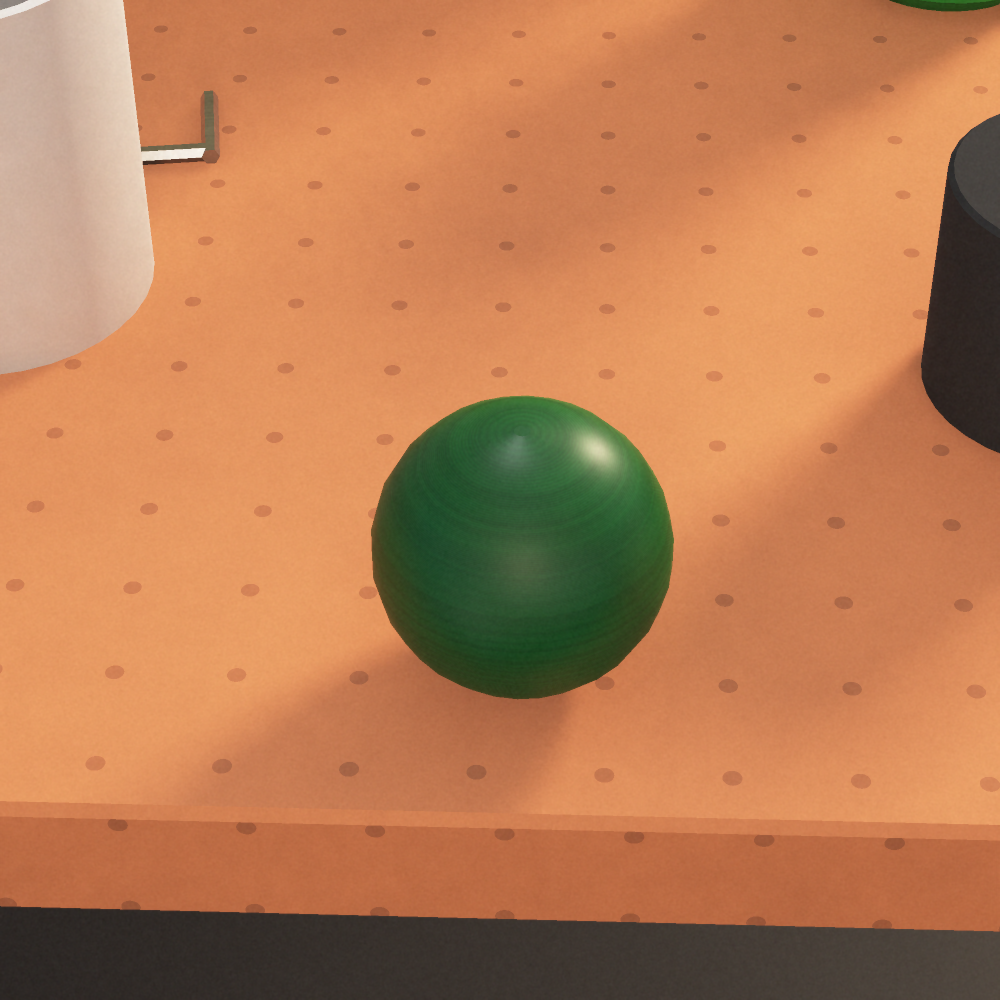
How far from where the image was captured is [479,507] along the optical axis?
0.442 m

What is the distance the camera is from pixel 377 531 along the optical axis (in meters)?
0.459

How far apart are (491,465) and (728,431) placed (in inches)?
4.16

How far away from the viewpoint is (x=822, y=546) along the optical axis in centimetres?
51.0

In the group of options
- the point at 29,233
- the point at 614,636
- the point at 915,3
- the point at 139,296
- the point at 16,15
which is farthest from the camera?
the point at 915,3

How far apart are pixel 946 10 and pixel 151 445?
262mm

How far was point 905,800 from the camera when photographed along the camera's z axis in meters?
0.458

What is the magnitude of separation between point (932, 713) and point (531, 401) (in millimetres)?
98

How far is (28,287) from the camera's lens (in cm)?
54.1

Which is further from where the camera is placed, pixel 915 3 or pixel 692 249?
pixel 915 3

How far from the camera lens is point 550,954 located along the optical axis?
56.35 inches

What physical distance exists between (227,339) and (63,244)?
4.4cm

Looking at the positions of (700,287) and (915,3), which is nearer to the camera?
(700,287)

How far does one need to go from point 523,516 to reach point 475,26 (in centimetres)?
25.6

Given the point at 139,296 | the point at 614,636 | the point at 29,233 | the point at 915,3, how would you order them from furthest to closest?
the point at 915,3
the point at 139,296
the point at 29,233
the point at 614,636

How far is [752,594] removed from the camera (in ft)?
1.638

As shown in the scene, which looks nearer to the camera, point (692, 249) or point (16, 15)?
point (16, 15)

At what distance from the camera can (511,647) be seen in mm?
446

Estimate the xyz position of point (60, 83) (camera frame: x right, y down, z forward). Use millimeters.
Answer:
(-91, -86, 516)

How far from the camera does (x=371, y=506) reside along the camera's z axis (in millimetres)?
520

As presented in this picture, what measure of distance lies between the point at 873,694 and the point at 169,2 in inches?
11.98

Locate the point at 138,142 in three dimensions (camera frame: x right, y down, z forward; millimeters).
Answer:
(-81, -80, 558)

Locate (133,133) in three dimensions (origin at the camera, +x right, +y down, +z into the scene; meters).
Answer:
(-0.081, -0.081, 0.551)
